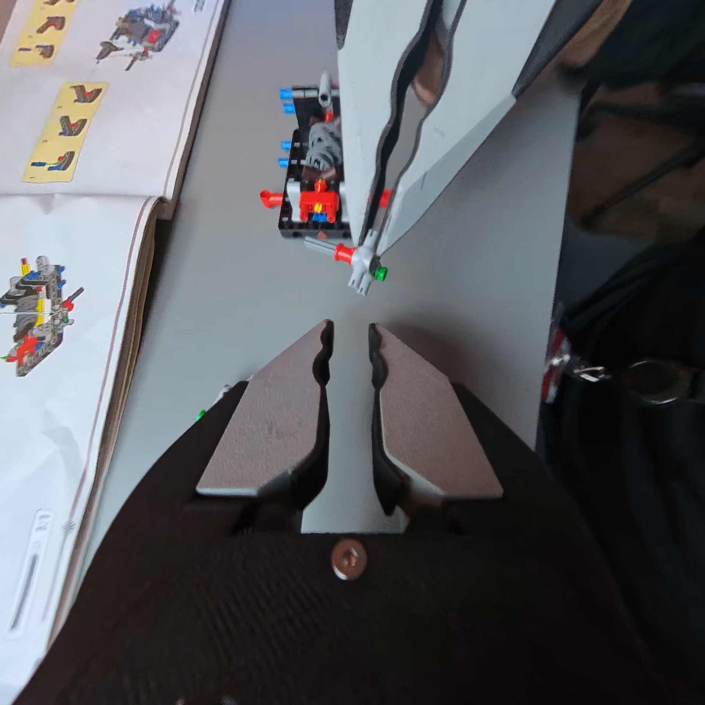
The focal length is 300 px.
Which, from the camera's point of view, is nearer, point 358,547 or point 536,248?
point 358,547

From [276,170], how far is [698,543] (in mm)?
331

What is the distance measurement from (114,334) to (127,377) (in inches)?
1.01

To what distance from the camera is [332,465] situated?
15.8 centimetres

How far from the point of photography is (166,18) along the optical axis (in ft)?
0.840

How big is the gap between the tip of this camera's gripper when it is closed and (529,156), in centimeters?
17.8

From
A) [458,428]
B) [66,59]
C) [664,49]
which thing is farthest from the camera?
[66,59]

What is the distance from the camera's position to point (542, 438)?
24.9cm

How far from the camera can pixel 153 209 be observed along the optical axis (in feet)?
0.626

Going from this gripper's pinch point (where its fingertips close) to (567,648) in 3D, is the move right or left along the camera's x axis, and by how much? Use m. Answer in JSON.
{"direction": "right", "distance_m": 0.030}

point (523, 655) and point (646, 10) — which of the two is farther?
point (646, 10)

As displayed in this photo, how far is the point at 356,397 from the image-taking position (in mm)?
167

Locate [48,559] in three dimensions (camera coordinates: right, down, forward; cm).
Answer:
(-15.2, 10.3, 14.8)

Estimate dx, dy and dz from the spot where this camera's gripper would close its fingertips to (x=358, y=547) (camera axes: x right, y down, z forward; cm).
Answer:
(0.1, 4.9, -10.0)

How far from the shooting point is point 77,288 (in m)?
0.182

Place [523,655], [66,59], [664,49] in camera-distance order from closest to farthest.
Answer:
[523,655] < [664,49] < [66,59]

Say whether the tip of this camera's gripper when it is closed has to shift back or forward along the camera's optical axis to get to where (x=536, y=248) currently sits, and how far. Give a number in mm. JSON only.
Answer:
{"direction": "forward", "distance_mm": 32}

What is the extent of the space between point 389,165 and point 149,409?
0.724 feet

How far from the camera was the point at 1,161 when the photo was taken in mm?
221

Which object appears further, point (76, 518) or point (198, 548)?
point (76, 518)

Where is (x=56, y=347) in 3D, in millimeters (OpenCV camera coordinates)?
(-174, -3, 174)

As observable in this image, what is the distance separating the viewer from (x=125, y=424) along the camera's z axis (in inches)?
6.67

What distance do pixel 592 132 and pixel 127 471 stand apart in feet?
5.095

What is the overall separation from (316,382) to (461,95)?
0.104m

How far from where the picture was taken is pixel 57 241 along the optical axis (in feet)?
0.626

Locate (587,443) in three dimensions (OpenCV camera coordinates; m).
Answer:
(0.168, 0.065, 0.212)

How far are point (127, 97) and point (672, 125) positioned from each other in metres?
1.464
